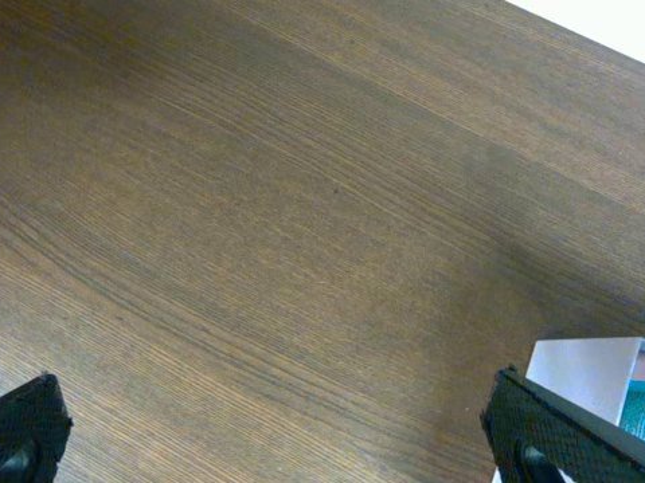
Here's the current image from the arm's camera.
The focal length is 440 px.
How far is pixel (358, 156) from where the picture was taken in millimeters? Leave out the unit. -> 371
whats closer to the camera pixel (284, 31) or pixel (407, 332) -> pixel (407, 332)
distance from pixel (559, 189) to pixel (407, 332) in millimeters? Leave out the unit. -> 185
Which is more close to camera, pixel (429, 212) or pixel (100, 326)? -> pixel (100, 326)
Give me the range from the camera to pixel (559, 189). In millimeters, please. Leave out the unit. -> 390
